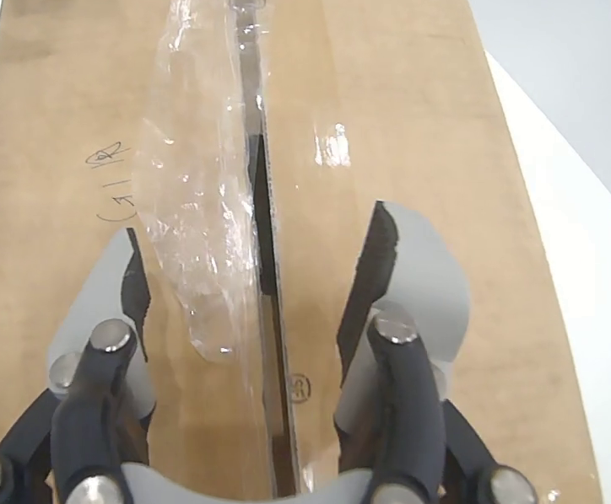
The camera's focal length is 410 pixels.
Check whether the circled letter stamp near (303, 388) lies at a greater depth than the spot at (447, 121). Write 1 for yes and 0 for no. 0
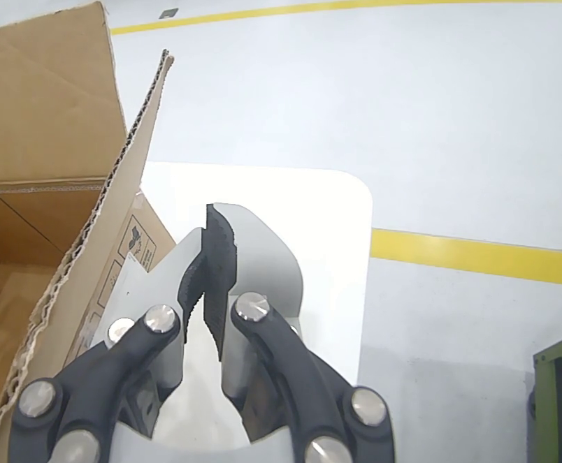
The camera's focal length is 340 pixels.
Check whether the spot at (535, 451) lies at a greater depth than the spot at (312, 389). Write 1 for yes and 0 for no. 1
